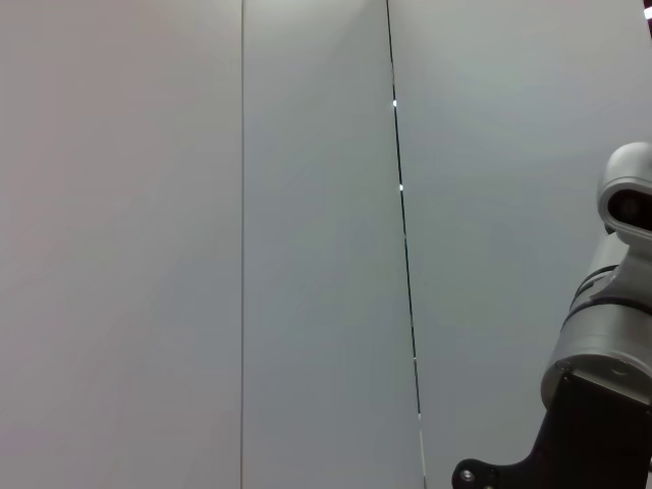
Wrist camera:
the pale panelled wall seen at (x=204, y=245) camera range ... 62 centimetres
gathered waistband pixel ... not in view
